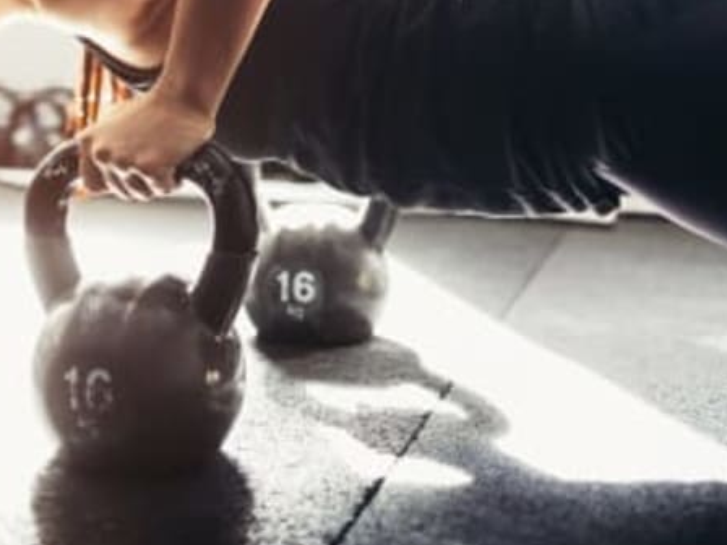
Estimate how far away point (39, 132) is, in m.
3.32
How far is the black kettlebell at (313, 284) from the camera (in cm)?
139.9
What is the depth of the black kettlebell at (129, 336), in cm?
90.0
